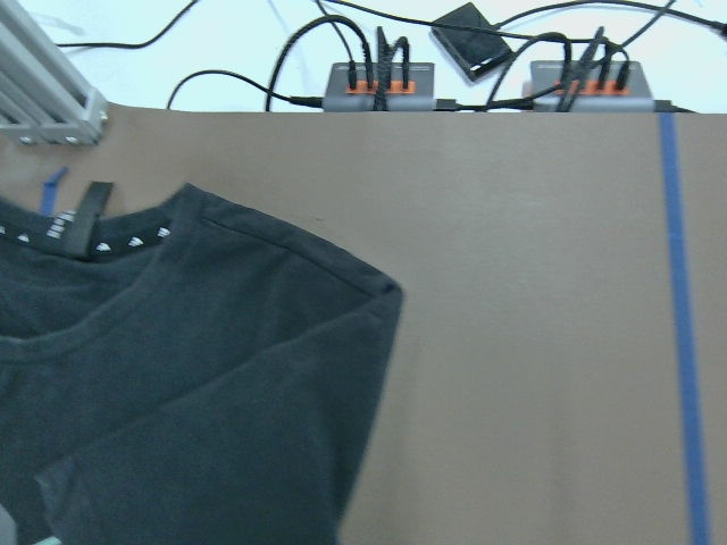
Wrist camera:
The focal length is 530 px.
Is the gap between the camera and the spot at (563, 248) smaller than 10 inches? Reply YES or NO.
NO

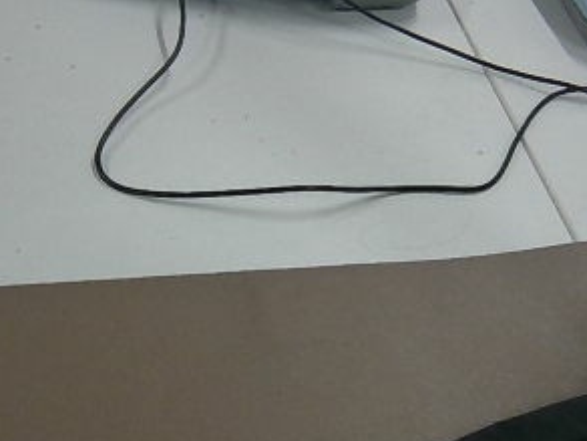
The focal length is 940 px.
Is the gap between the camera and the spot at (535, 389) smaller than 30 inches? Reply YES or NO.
YES

